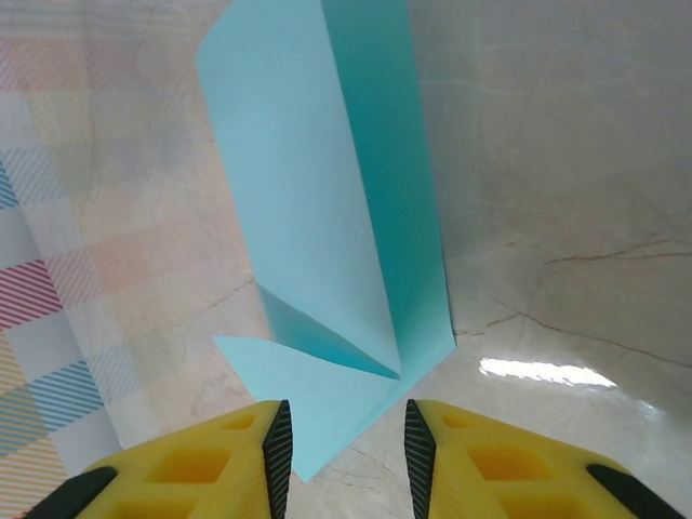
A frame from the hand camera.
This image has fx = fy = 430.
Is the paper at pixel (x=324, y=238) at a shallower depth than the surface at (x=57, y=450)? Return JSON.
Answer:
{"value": true}
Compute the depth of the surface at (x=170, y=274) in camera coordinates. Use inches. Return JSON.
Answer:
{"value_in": 10.3}
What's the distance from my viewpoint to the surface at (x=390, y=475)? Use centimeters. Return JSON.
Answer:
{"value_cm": 16.2}
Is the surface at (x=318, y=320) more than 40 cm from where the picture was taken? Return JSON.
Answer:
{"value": false}
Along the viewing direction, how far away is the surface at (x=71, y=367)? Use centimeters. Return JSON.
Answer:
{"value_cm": 67.3}
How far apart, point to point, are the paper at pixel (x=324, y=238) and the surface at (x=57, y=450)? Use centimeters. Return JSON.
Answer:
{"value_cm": 74.6}
